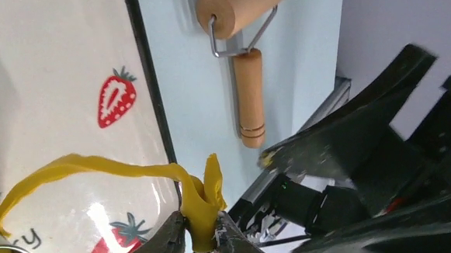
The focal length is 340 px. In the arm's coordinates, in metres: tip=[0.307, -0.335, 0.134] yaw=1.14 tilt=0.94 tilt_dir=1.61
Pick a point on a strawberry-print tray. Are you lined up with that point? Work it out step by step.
Strawberry-print tray: pixel (12, 80)
Where the gripper would land if it went straight down: (54, 148)
Error right in the image ≈ -0.015 m
Error up in the image ≈ 0.047 m
Image right, in the arm's axes = (cos(yaw), sin(yaw)) = (cos(1.14), sin(1.14)) = (0.418, 0.909)
Image up, in the arm's axes = (-sin(yaw), cos(yaw)) = (-0.909, 0.418)
Move = error right × image right + error up × image up = -0.015 × (0.418, 0.909) + 0.047 × (-0.909, 0.418) = (-0.049, 0.006) m
New position = tip + move = (0.307, -0.335) + (-0.049, 0.006) = (0.258, -0.329) m
Distance to move = √((-0.049)² + 0.006²) = 0.049 m
Lined up (within 0.02 m)? 0.049 ≥ 0.02, so no
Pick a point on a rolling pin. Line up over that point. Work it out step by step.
Rolling pin: pixel (236, 5)
Where the gripper would land if it went straight down: (54, 148)
Error right in the image ≈ 0.151 m
Error up in the image ≈ 0.081 m
Image right, in the arm's axes = (cos(yaw), sin(yaw)) = (cos(1.14), sin(1.14)) = (0.418, 0.909)
Image up, in the arm's axes = (-sin(yaw), cos(yaw)) = (-0.909, 0.418)
Move = error right × image right + error up × image up = 0.151 × (0.418, 0.909) + 0.081 × (-0.909, 0.418) = (-0.011, 0.171) m
New position = tip + move = (0.307, -0.335) + (-0.011, 0.171) = (0.296, -0.164) m
Distance to move = √((-0.011)² + 0.171²) = 0.171 m
Lined up to begin with (within 0.02 m)? 0.171 ≥ 0.02, so no
